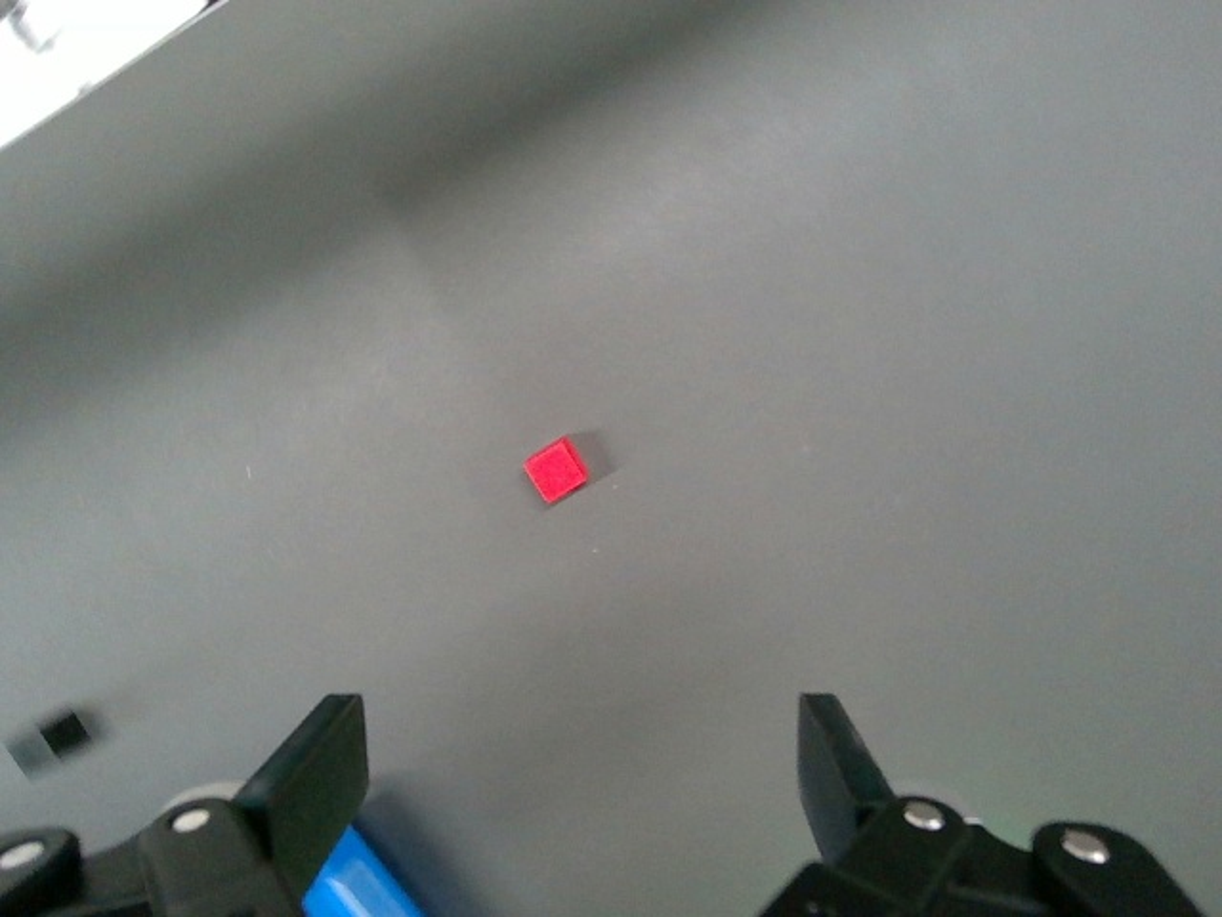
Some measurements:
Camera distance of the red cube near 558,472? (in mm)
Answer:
roughly 576 mm
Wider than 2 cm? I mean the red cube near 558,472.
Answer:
yep
